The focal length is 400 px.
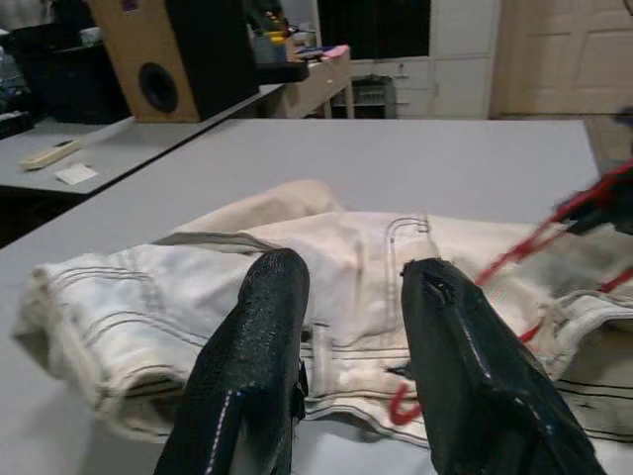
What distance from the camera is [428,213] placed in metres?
0.498

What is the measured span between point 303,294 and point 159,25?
97.2cm

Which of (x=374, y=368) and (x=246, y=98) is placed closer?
(x=374, y=368)

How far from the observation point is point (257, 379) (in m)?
0.060

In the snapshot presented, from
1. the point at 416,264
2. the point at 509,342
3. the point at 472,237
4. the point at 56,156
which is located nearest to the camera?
the point at 509,342

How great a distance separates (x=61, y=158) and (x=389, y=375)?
2.960 ft

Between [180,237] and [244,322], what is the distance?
0.230 meters

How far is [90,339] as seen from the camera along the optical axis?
17.6 cm

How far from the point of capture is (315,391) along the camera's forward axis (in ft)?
0.941

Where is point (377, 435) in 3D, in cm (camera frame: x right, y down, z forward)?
(3.7, 13.0, 26.8)

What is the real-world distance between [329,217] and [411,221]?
3.24 inches

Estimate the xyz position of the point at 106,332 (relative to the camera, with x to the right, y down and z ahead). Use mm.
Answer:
(-95, 41, 177)

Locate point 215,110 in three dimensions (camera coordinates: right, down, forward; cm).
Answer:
(-26.6, -32.7, 100.3)

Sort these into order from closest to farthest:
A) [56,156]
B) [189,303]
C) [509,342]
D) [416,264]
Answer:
[509,342], [416,264], [189,303], [56,156]

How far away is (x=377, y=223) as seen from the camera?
0.386 metres

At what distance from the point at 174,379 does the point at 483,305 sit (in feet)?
0.477

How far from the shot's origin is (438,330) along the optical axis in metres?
0.074

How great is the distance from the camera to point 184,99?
0.951 m

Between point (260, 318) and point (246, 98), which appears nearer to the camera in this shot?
point (260, 318)

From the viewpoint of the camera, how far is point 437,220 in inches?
16.04

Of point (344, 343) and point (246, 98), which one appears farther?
point (246, 98)

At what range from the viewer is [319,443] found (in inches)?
10.54

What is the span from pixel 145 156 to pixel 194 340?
708 mm
